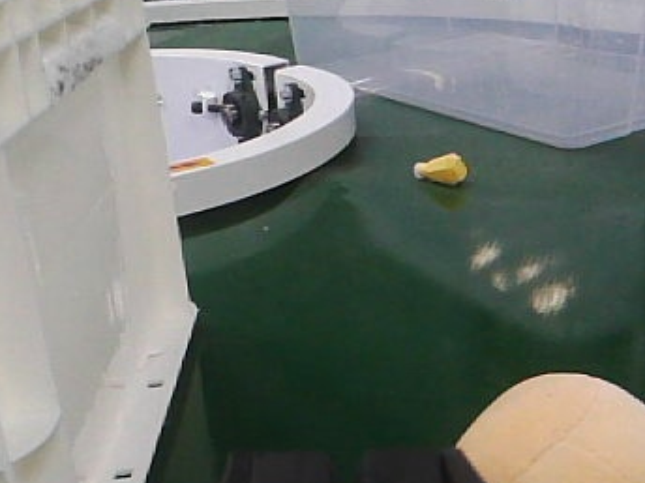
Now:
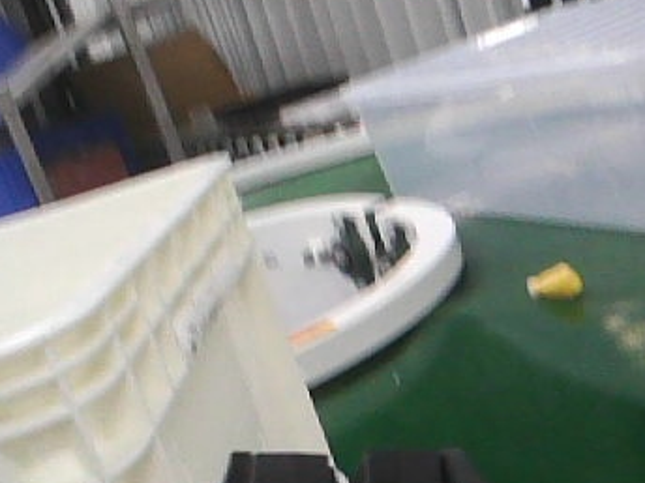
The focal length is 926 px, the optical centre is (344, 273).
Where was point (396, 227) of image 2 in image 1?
[293, 85]
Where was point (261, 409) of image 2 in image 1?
[122, 209]
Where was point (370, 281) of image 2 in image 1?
[255, 136]
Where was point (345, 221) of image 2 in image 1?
[243, 71]
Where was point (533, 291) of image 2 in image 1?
[418, 170]
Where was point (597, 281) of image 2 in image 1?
[480, 175]
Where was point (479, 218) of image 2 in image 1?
[377, 96]
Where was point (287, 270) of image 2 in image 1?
[173, 110]
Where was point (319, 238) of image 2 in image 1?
[212, 92]
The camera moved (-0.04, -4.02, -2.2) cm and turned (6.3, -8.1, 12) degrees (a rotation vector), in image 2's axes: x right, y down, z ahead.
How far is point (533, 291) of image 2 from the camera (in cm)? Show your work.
Match in image 1: (418, 170)
Lens distortion: small
With the camera's turn undone = (418, 170) rotated by (-6.3, 8.1, -12) degrees = (537, 244)
Parallax in y = 244 - 291 = -47 px
Pixels from centre = 244 - 273 = -29 px
Depth = (focal length * move down - pixels from centre * move ahead) / parallax = (926 * (-4.02) - (-29) * (-2.2)) / (-47) = (-3722.52 - 63.8) / (-47) = -3786.32 / (-47) = 80.6 cm
